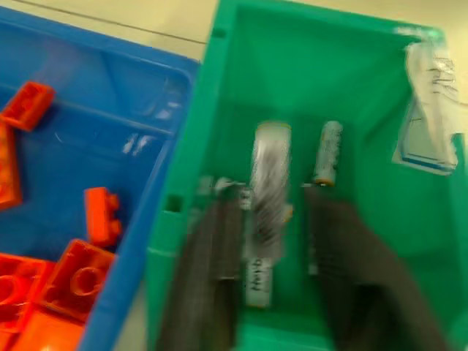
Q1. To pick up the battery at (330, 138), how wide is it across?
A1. 1.4 cm

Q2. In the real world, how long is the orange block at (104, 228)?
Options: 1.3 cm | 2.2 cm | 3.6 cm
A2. 3.6 cm

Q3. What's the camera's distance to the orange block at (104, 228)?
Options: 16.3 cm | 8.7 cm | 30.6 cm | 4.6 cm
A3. 16.3 cm

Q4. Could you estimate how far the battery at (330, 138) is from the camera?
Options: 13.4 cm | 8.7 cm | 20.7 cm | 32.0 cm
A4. 20.7 cm

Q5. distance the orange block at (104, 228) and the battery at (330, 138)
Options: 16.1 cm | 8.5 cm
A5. 16.1 cm

